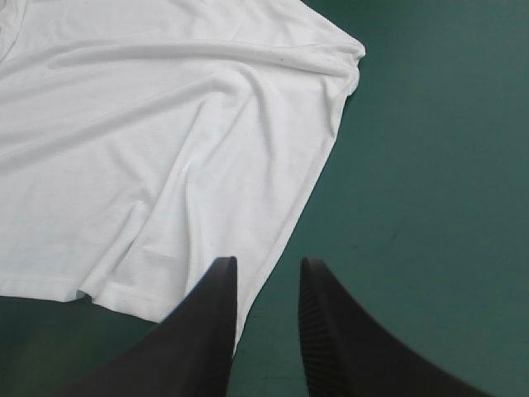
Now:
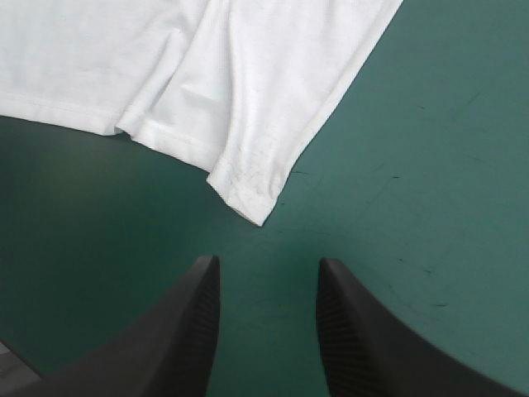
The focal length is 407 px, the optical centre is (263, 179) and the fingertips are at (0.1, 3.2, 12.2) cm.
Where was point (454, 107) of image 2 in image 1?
[381, 244]
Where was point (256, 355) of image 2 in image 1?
out of view
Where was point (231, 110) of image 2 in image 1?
[188, 264]
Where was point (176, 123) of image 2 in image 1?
[137, 282]
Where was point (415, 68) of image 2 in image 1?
[343, 214]
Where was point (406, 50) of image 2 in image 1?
[334, 201]
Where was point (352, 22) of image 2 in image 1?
[287, 184]
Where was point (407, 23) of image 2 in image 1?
[331, 181]
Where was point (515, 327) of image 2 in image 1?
out of view
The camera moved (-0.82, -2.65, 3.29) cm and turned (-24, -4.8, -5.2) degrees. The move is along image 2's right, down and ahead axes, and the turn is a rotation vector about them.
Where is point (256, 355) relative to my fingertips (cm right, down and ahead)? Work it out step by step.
In image 1: out of view, so can't triangulate
Depth by eye ≈ 28.9 cm
Right of the camera = (x - centre x) × depth / focal length = (256 - 263) × 28.9 / 407 = -0.5 cm
Down from the camera = (y - centre y) × depth / focal length = (355 - 179) × 28.9 / 407 = 12.5 cm
Offset = (right, down, depth) - fingertips = (-0.5, 12.5, 28.9) - (0.1, 3.2, 12.2) = (-0.6, 9.3, 16.7) cm
Would closing now pinch that exact spot? no
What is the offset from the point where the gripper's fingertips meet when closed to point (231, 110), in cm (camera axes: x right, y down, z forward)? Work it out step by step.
In image 1: (188, 264)
Lens distortion: small
With the camera's turn undone = (188, 264) rotated by (24, 4.8, 5.2) degrees = (223, 86)
Shift in y = 86 - 110 = -24 px
Pixels from centre = 86 - 179 = -93 px
Depth = (focal length × move down - pixels from centre × move ahead) / shift = (407 × (-2.65) - (-93) × 3.29) / (-24) = (-1078.55 - (-305.97)) / (-24) = -772.58 / (-24) = 32.2 cm
Right of the camera = (x - centre x) × depth / focal length = (231 - 263) × 32.2 / 407 = -2.5 cm
Down from the camera = (y - centre y) × depth / focal length = (110 - 179) × 32.2 / 407 = -5.5 cm
Offset = (right, down, depth) - fingertips = (-2.5, -5.5, 32.2) - (0.1, 3.2, 12.2) = (-2.6, -8.7, 20.0) cm
Would closing now pinch that exact spot? no
